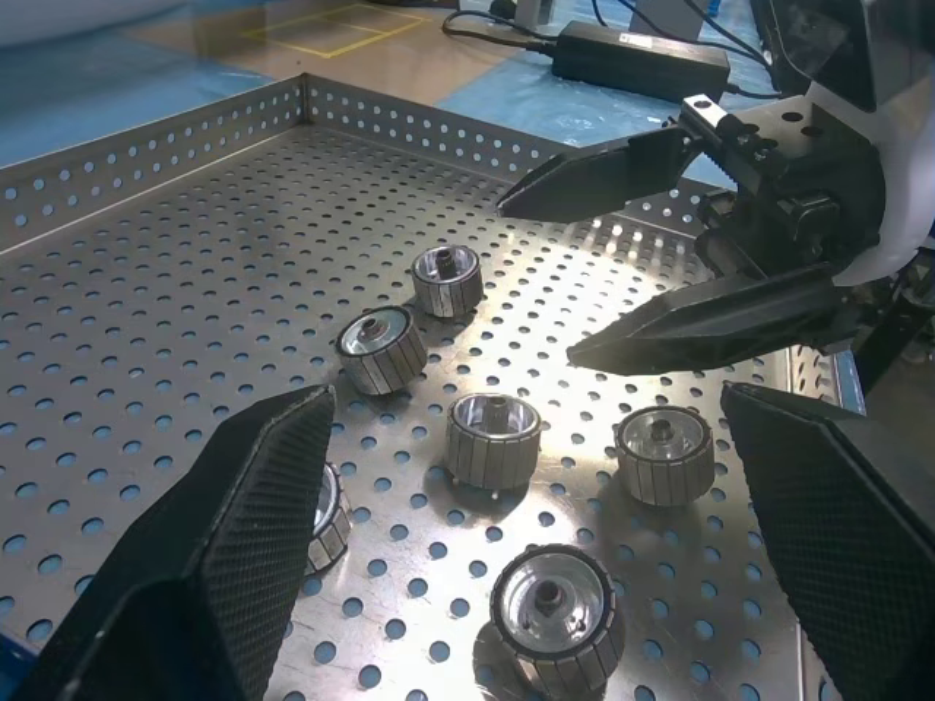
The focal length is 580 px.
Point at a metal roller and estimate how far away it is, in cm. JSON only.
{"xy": [382, 351], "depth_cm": 22.8}
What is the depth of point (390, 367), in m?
0.232
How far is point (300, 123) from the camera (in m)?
0.477
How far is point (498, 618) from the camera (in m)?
0.158
